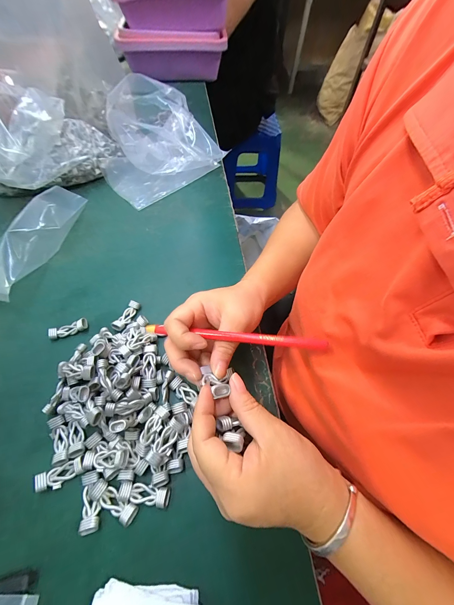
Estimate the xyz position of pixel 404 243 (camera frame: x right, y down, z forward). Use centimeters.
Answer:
(11.4, -3.8, 15.8)

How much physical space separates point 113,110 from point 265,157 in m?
0.873

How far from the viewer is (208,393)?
19.1 centimetres

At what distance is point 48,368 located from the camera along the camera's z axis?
29.5 cm

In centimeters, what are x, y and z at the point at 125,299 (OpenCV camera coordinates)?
(-14.5, -0.4, 35.0)

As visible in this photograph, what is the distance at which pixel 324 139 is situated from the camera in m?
1.666

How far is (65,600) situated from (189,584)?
3.92 inches

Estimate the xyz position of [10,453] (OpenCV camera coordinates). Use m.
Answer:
(-0.221, 0.154, 0.250)

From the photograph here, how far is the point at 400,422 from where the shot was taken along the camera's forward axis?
150mm

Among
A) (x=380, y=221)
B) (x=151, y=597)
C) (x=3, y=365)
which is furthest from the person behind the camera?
(x=3, y=365)

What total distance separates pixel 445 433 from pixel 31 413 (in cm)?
36.2

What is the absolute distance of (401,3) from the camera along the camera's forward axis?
1.256m

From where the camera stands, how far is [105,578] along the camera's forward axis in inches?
7.87

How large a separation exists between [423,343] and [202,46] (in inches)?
29.91

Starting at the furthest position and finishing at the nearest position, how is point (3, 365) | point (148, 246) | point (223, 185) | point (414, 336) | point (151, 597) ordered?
point (223, 185)
point (148, 246)
point (3, 365)
point (151, 597)
point (414, 336)

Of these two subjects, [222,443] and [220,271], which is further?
[220,271]

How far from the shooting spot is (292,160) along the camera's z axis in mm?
1610

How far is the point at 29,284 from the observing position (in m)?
0.354

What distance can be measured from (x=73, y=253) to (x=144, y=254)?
116mm

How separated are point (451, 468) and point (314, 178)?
27.3 cm

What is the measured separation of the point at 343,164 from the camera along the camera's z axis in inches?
8.32

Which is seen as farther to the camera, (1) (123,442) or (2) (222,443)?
(1) (123,442)

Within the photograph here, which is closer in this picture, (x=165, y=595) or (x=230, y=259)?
(x=165, y=595)
